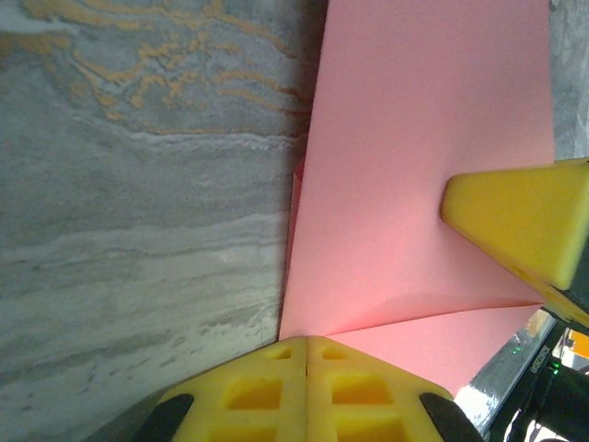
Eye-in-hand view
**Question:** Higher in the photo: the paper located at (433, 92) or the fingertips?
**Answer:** The paper located at (433, 92) is higher in the photo.

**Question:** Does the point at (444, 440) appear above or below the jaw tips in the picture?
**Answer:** In the picture, the point at (444, 440) is below the jaw tips.

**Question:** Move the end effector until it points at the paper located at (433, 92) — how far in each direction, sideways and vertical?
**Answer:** For the TCP to aim directly at the paper located at (433, 92), the required in-plane correction is 37 millimeters to the right and 60 millimeters up.

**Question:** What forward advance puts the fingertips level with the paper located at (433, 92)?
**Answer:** In the gripper's forward direction, the gap from the tips to the paper located at (433, 92) measures 43 millimeters.

